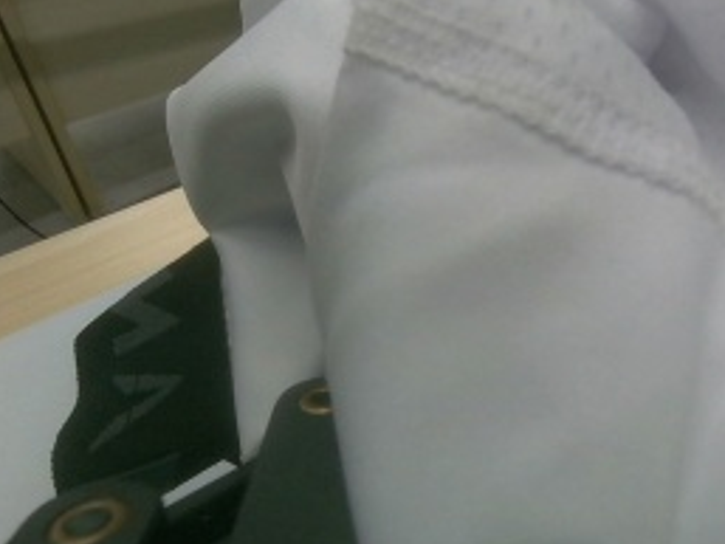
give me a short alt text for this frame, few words Close-up of white fabric on a table
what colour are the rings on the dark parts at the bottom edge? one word gold
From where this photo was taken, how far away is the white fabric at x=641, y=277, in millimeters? 61
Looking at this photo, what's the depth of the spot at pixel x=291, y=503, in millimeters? 64
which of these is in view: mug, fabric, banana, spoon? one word fabric
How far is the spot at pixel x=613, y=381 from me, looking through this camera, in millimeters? 59
